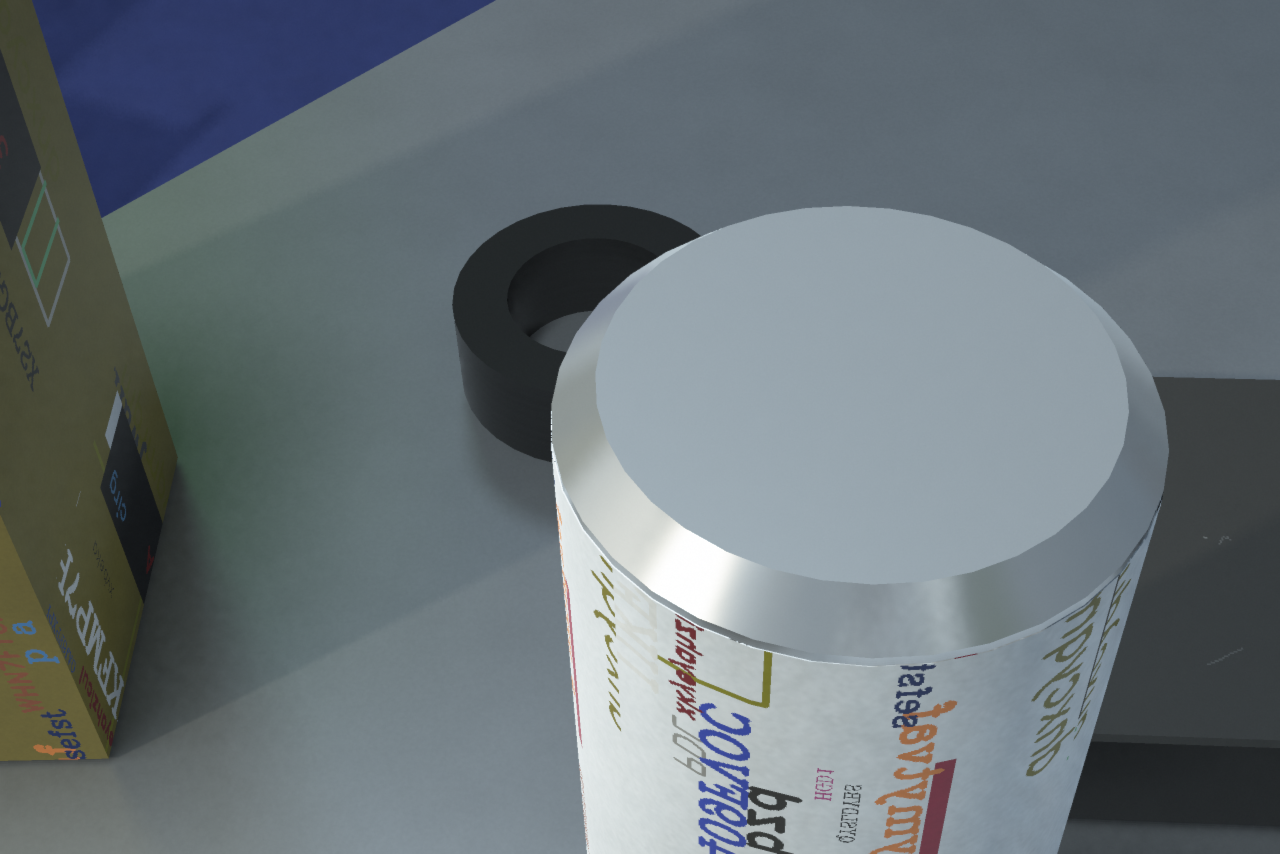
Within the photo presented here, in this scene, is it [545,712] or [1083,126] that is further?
[1083,126]

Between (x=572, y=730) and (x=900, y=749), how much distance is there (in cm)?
14.6

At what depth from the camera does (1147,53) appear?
0.408m

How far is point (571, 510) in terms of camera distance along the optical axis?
0.147 meters

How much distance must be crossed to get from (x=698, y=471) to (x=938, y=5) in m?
0.307

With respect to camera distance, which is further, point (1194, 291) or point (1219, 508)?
point (1194, 291)

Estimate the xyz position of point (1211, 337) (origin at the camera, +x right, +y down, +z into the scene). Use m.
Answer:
(0.112, -0.017, 0.343)

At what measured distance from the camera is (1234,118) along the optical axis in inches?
15.36

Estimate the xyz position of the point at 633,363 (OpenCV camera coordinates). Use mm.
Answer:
(-1, -5, 151)

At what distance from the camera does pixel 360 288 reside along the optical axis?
358 millimetres

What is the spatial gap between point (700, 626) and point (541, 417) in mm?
180

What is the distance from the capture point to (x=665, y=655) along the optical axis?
0.144 m

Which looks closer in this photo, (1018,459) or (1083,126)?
(1018,459)

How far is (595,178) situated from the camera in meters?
0.381

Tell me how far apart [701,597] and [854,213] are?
45 millimetres

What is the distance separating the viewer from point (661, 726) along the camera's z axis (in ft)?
0.499

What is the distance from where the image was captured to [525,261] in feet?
1.096

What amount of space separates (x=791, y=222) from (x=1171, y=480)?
5.78 inches

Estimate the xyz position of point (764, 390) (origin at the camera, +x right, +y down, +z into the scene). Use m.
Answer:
(0.011, -0.003, 0.148)

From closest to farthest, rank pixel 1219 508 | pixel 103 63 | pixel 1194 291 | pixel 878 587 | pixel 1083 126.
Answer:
pixel 878 587 → pixel 1219 508 → pixel 1194 291 → pixel 1083 126 → pixel 103 63

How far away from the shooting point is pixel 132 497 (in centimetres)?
29.7

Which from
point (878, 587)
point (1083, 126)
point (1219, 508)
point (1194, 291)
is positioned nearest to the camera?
point (878, 587)

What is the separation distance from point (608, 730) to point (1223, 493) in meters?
0.158
